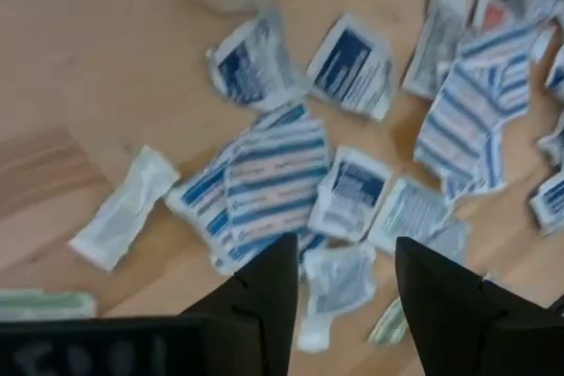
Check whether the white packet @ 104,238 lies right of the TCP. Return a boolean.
false
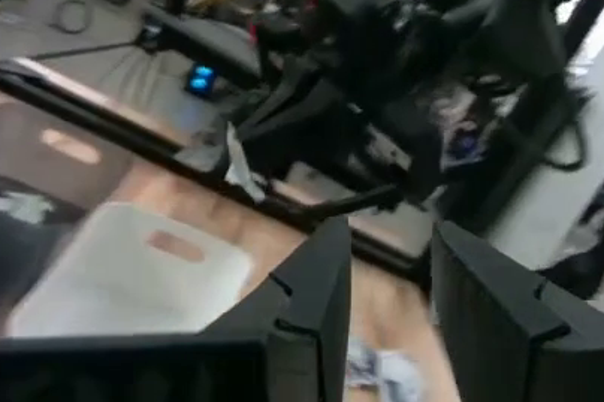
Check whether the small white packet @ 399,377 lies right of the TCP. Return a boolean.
true
